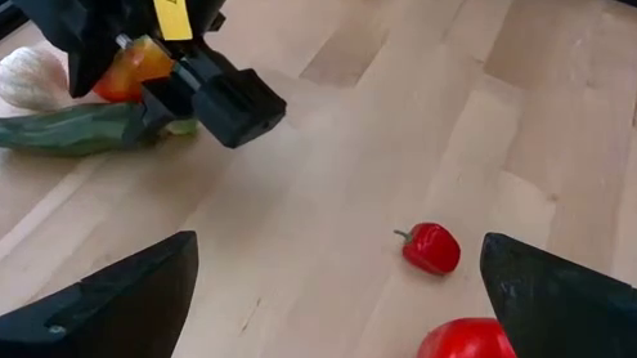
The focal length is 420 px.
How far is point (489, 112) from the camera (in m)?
0.364
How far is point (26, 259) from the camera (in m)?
0.268
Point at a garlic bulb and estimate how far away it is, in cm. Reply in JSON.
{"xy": [31, 80], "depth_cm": 29.7}
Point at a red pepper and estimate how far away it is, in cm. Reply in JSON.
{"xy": [431, 250], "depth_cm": 27.2}
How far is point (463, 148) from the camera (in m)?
0.342
